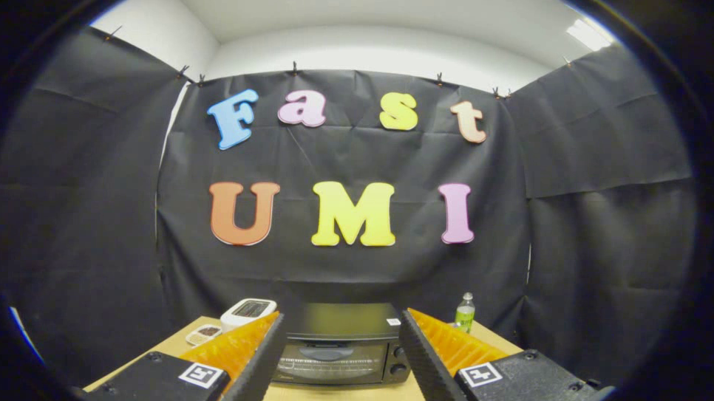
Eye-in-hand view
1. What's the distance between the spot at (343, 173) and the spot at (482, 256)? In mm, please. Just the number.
722
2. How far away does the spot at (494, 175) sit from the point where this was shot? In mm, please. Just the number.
989
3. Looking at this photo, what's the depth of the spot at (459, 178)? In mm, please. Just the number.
980
